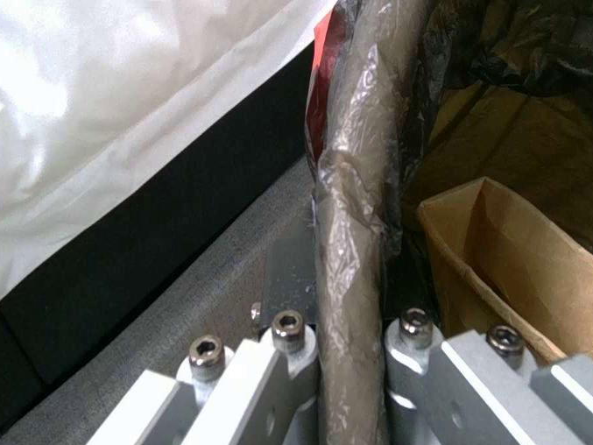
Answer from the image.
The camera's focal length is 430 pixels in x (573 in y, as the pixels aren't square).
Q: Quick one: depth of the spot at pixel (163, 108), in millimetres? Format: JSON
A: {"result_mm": 346}
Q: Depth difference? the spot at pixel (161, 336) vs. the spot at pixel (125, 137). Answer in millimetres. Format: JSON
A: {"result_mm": 85}
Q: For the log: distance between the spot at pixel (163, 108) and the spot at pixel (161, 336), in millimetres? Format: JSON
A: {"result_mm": 168}
